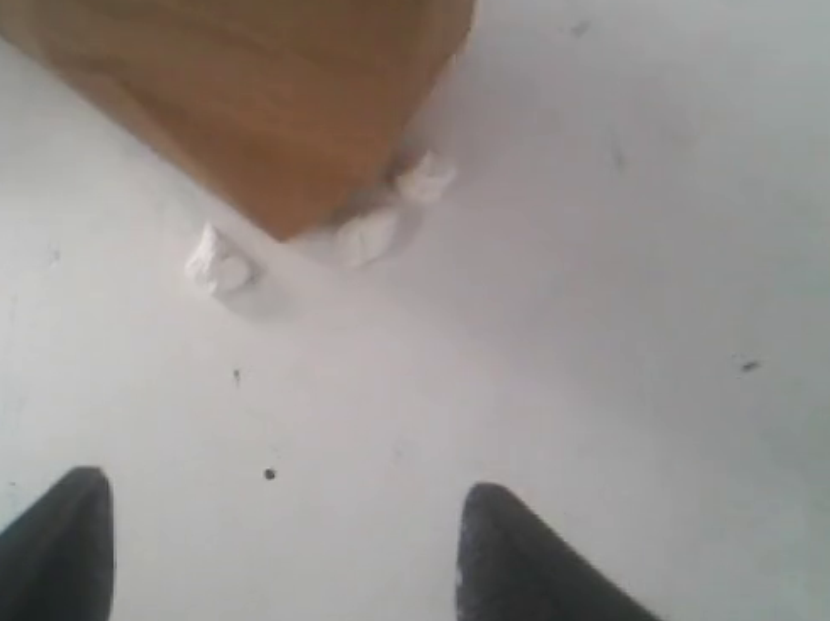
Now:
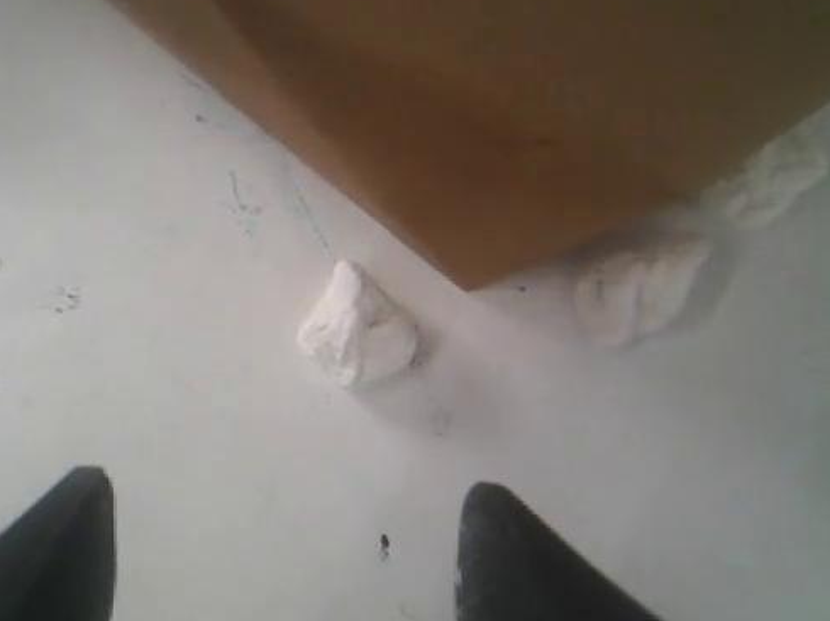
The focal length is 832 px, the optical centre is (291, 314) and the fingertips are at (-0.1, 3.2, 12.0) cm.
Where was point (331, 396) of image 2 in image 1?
[203, 298]
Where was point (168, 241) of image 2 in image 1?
[106, 217]
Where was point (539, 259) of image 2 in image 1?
[312, 221]
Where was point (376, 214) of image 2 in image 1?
[227, 200]
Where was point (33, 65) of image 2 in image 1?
[24, 124]
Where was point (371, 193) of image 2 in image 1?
[223, 189]
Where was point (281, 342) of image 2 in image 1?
[174, 270]
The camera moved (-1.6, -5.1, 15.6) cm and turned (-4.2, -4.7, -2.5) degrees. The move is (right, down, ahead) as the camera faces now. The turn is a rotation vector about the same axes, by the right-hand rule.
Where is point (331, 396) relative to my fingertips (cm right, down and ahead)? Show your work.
Same point in image 1: (203, 298)
Lens distortion: small
With the camera's turn undone = (203, 298) rotated by (4.2, 4.7, 2.5) degrees = (273, 235)
Parallax in y = 235 − 396 = -161 px
Pixels from centre = 235 − 314 = -79 px
Depth = (focal length × move down − pixels from centre × move ahead) / parallax = (832 × (-5.1) − (-79) × 15.6) / (-161) = (-4243.2 − (-1232.4)) / (-161) = -3010.8 / (-161) = 18.7 cm
Right of the camera = (x − centre x) × depth / focal length = (331 − 291) × 18.7 / 832 = 0.9 cm
Down from the camera = (y − centre y) × depth / focal length = (396 − 314) × 18.7 / 832 = 1.8 cm
Offset = (right, down, depth) − fingertips = (0.9, 1.8, 18.7) − (-0.1, 3.2, 12.0) = (1.0, -1.4, 6.7) cm
Between the fingers? no
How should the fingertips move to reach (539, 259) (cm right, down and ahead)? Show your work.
Same point in image 1: (312, 221)
Lens distortion: small
With the camera's turn undone = (312, 221) rotated by (4.2, 4.7, 2.5) degrees = (387, 160)
Parallax in x = 387 − 539 = -152 px
Pixels from centre = 387 − 291 = 96 px
Depth = (focal length × move right − pixels from centre × move ahead) / parallax = (832 × (-1.6) − 96 × 15.6) / (-152) = (-1331.2 − 1497.6) / (-152) = -2828.8 / (-152) = 18.6 cm
Right of the camera = (x − centre x) × depth / focal length = (539 − 291) × 18.6 / 832 = 5.5 cm
Down from the camera = (y − centre y) × depth / focal length = (259 − 314) × 18.6 / 832 = -1.2 cm
Offset = (right, down, depth) − fingertips = (5.5, -1.2, 18.6) − (-0.1, 3.2, 12.0) = (5.6, -4.4, 6.6) cm
Between the fingers? no
